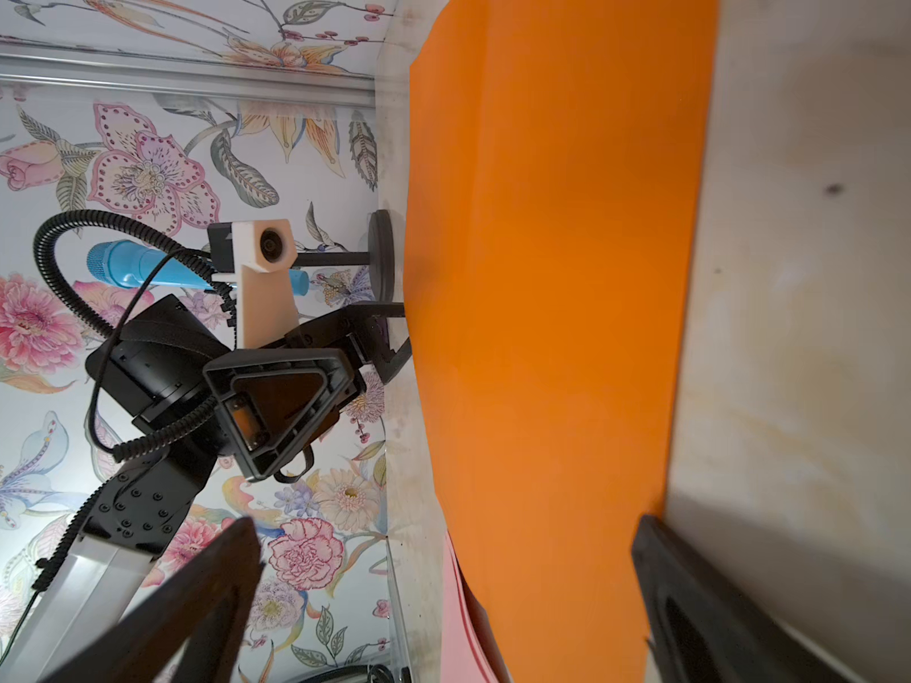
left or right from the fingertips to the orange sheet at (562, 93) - Right
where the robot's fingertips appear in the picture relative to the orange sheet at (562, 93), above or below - Below
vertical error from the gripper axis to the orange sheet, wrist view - 9.5 cm up
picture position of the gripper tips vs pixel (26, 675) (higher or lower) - Higher
